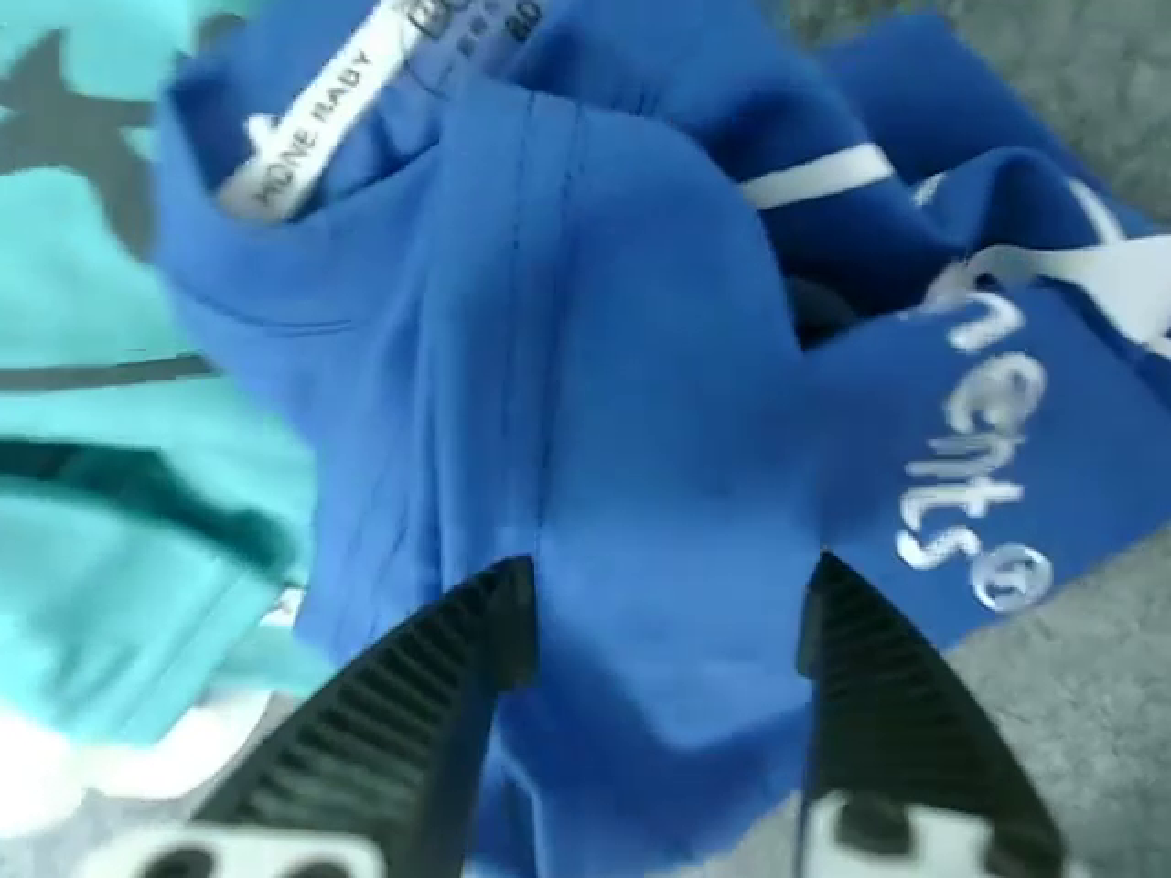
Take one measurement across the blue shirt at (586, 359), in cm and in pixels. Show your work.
Actual size ≈ 14.8 cm
Opposite edges: (316, 560), (982, 67)
Size in pixels = √((982 − 316)² + (560 − 67)²) = 829 px
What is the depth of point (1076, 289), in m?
0.13
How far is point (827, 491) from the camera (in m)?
0.13
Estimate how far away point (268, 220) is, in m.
0.12
